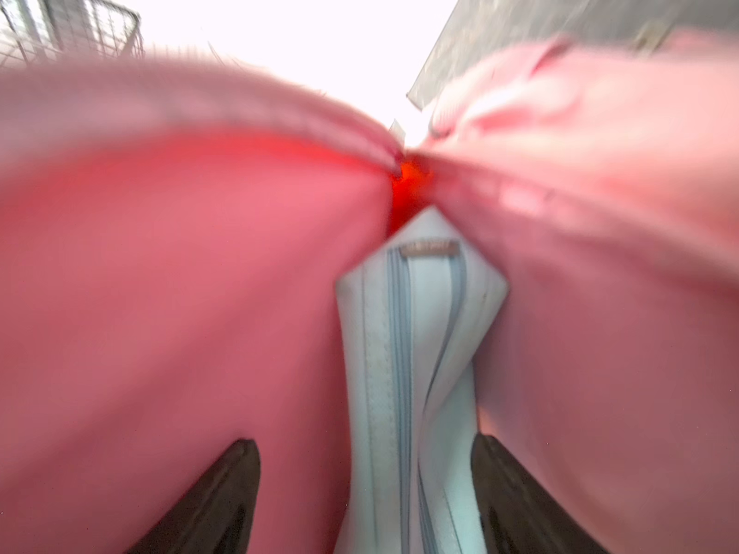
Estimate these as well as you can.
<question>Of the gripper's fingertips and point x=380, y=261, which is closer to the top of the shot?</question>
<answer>Point x=380, y=261</answer>
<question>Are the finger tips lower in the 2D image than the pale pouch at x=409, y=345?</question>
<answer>Yes</answer>
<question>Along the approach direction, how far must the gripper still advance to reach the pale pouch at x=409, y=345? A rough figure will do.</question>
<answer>0.02 metres</answer>
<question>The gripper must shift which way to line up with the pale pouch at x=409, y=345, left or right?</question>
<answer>Right</answer>
